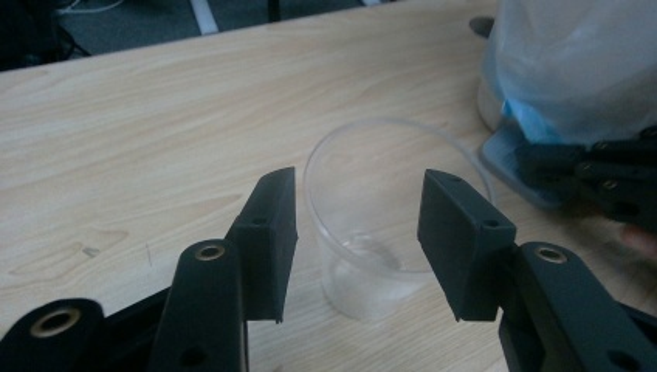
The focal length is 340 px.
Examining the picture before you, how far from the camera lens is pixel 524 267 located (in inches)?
2.63

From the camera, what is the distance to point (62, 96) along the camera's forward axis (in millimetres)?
272

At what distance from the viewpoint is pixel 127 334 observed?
6.3 centimetres

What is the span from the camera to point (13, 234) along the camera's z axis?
7.97 inches

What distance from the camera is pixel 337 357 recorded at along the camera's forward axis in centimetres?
17.4

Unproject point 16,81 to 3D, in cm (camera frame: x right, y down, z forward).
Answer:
(-26.1, -8.8, 28.0)

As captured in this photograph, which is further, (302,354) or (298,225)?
(298,225)

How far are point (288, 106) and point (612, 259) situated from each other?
0.25 meters

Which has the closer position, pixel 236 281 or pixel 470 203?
pixel 236 281

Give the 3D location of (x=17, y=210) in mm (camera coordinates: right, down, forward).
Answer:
(-197, 15, 212)

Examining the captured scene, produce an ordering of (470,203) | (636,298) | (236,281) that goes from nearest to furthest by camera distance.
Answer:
(236,281), (470,203), (636,298)

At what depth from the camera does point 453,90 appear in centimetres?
30.3

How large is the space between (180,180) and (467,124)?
22.7cm

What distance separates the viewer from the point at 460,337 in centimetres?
18.3

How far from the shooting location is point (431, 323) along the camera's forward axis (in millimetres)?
186

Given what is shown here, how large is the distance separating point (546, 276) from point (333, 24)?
35.3 cm

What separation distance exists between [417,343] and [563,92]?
0.17 meters

